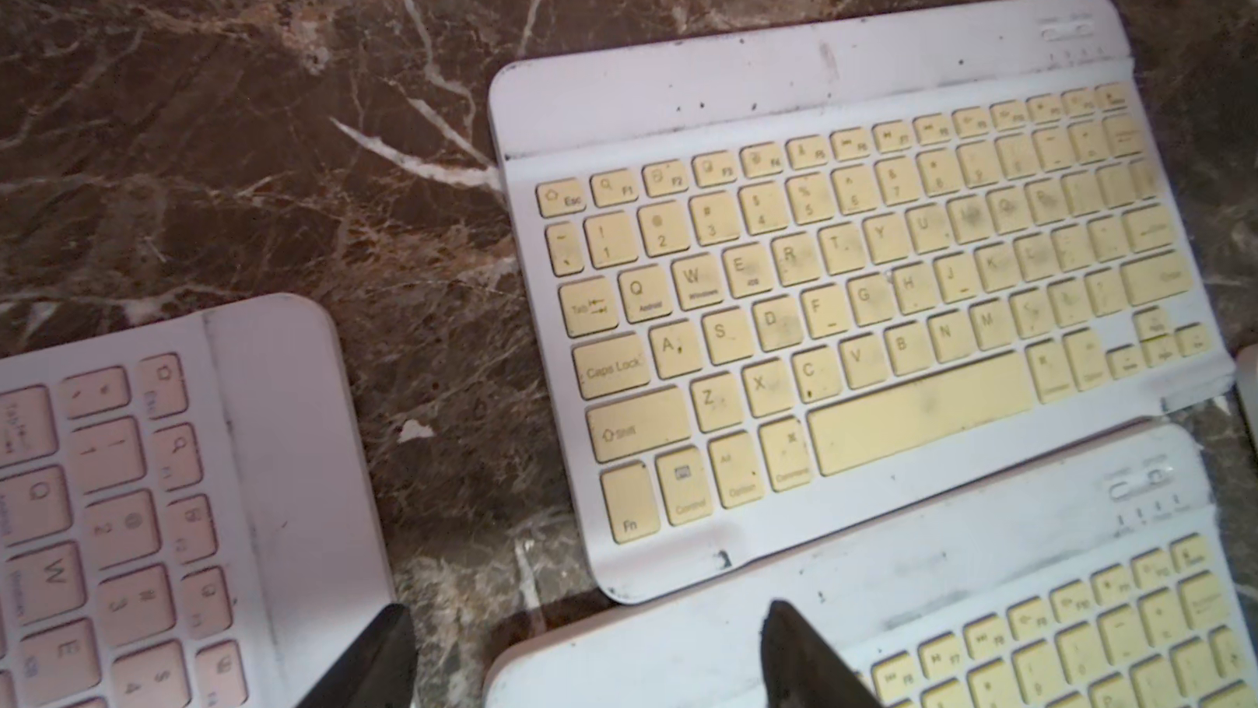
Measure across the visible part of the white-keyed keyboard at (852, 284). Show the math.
Real span ≈ 15.1 cm
Endpoints: (769, 31), (922, 496)
Span in pixels = √((922 − 769)² + (496 − 31)²) = 490 px
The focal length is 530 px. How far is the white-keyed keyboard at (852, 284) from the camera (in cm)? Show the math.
Distance = focal length × real span ÷ span in pixels = 530 × 15.1 ÷ 490 = 16.3 cm
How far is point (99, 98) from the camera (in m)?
0.139
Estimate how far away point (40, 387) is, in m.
0.124
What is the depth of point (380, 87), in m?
0.152
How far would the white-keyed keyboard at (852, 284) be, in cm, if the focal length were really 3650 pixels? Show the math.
Distance = focal length × real span ÷ span in pixels = 3650 × 15.1 ÷ 490 = 112.5 cm
